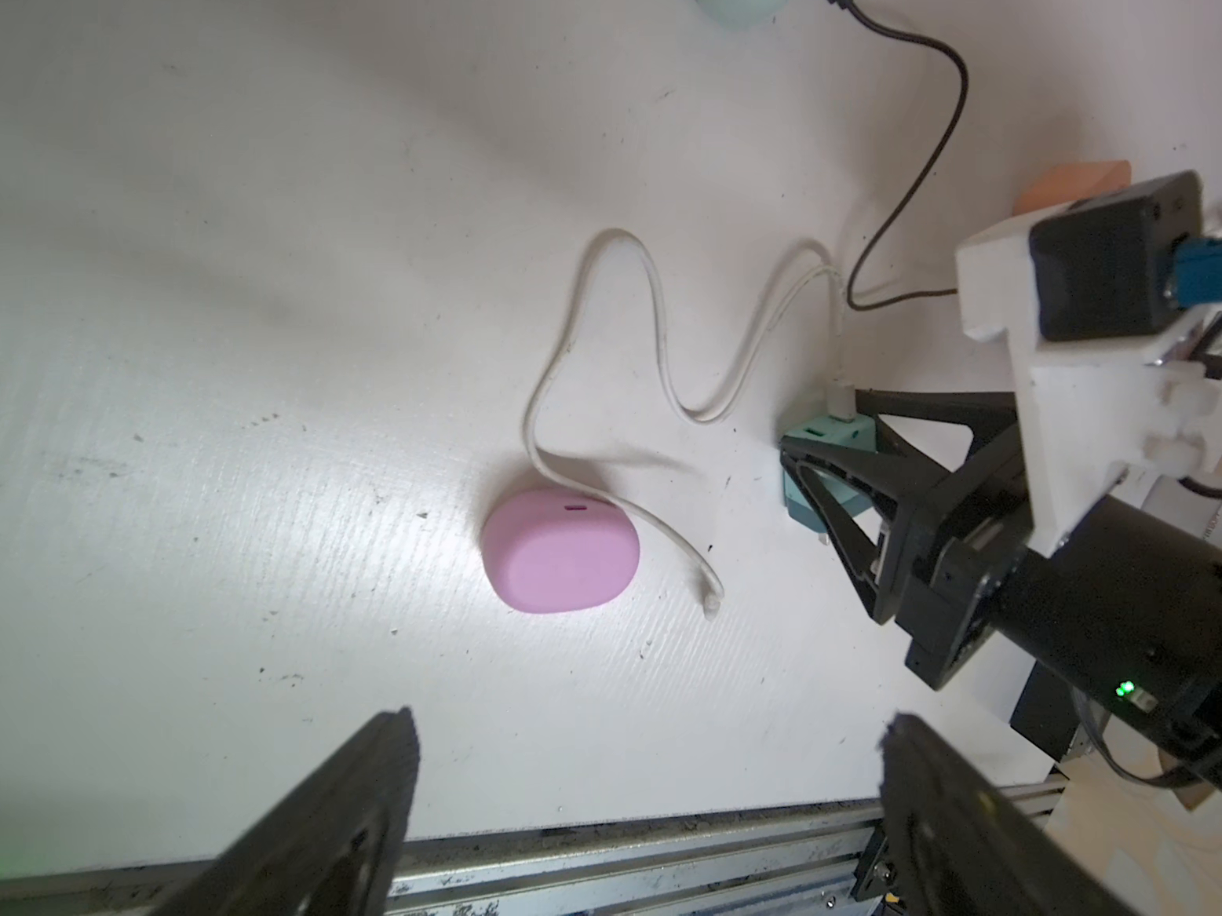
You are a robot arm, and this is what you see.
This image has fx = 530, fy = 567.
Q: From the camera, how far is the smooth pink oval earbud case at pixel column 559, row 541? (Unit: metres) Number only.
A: 0.188
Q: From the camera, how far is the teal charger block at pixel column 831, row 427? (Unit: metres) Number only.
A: 0.254
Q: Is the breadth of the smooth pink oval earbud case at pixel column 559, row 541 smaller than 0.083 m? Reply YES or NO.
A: YES
